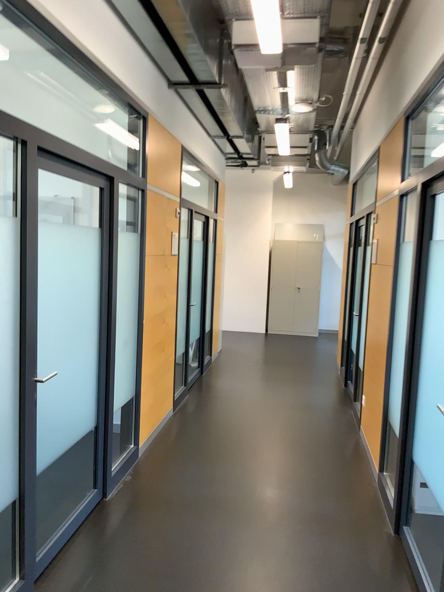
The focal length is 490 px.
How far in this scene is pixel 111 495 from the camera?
3.22 meters

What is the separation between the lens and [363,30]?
4023mm

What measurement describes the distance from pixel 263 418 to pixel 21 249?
3.26m

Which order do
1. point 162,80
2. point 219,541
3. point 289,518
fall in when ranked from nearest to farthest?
point 219,541
point 289,518
point 162,80

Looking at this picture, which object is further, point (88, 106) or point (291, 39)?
point (88, 106)

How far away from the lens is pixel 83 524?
9.35 ft

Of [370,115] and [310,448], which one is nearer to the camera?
[310,448]

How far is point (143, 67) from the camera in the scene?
3428mm

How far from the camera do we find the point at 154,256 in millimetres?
4168

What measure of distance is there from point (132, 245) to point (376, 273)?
1912mm

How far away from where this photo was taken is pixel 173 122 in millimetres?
4340

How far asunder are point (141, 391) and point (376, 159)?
2.77m

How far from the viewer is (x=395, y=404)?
2.90 meters

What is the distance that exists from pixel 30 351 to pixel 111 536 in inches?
50.3

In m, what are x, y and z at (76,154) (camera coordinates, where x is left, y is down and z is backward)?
(0.75, -0.70, -2.55)

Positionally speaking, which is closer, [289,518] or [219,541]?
[219,541]

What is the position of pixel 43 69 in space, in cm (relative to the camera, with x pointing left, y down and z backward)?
(146, -181, -404)

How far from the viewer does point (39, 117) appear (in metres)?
3.98

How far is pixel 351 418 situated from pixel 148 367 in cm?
212

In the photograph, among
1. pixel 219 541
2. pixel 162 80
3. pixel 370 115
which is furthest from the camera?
pixel 370 115

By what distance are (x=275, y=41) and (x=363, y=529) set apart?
2973 millimetres

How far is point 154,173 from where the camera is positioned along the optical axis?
13.6 feet

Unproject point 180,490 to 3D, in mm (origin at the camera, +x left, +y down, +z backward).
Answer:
(275, 1353, -3316)
